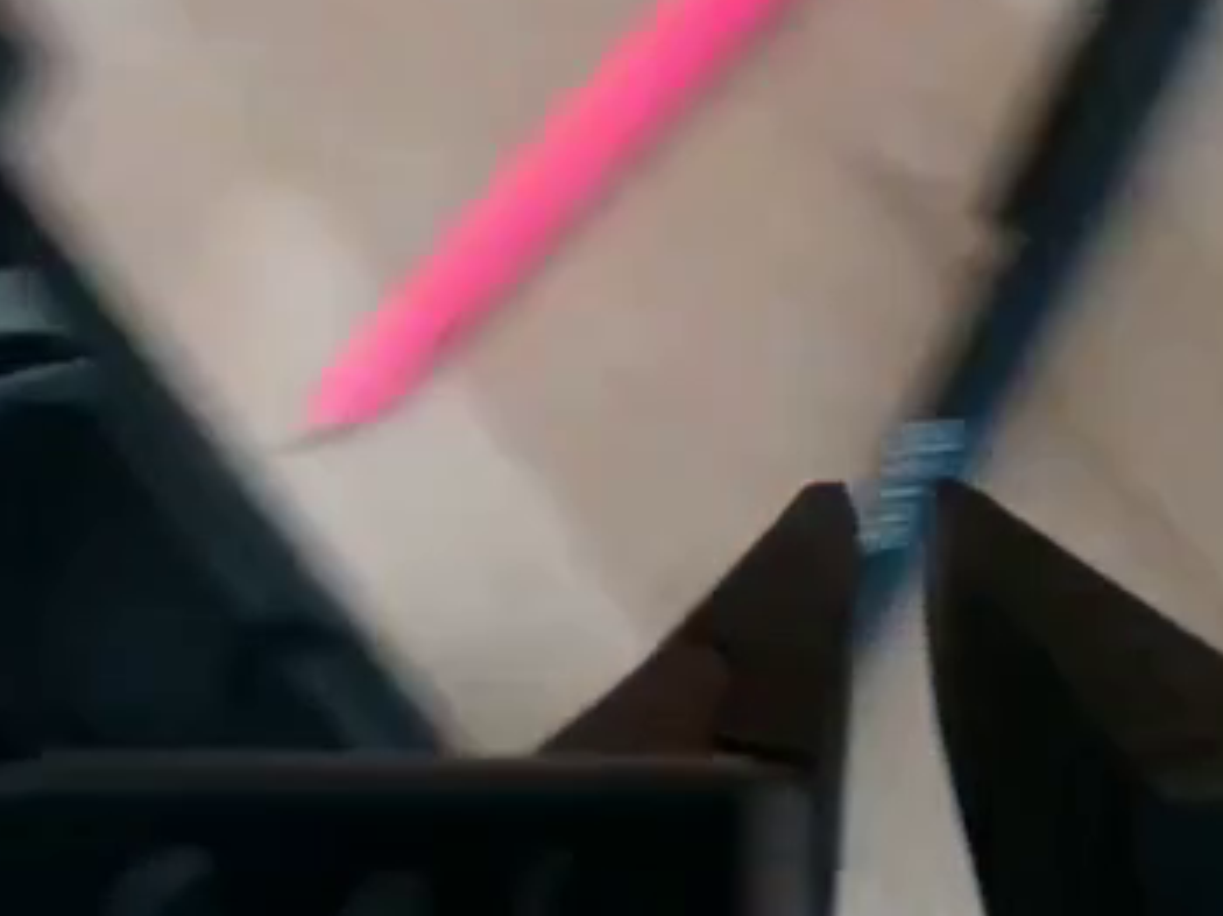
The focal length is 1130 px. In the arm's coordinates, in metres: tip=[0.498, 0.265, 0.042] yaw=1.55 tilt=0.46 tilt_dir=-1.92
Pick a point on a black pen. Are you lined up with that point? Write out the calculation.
Black pen: pixel (1053, 152)
Where the gripper would land: (958, 445)
Offset right in the picture ≈ 0.009 m
Offset up in the picture ≈ 0.034 m
Picture right, in the arm's axes = (cos(yaw), sin(yaw)) = (cos(1.55), sin(1.55)) = (0.021, 1.000)
Picture up, in the arm's axes = (-sin(yaw), cos(yaw)) = (-1.000, 0.021)
Move = offset right * picture right + offset up * picture up = 0.009 * (0.021, 1.000) + 0.034 * (-1.000, 0.021) = (-0.034, 0.010) m
Target = tip + move = (0.498, 0.265) + (-0.034, 0.010) = (0.464, 0.275) m
Distance to move = sqrt((-0.034)^2 + 0.010^2) = 0.035 m
Lined up (within 0.02 m)? 0.035 >= 0.02, so no
